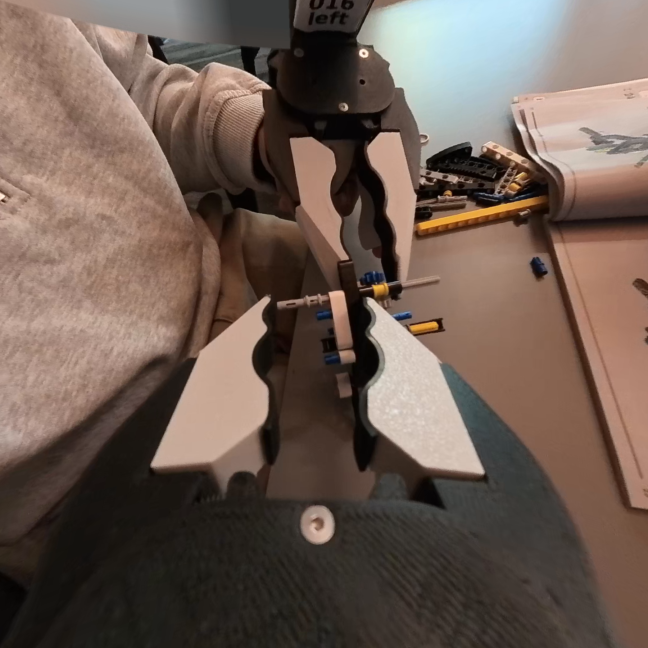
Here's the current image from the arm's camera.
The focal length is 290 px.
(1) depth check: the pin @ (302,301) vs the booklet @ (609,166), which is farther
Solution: booklet
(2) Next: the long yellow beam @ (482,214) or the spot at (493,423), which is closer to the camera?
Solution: spot at (493,423)
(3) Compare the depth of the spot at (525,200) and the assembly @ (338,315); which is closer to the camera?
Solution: assembly @ (338,315)
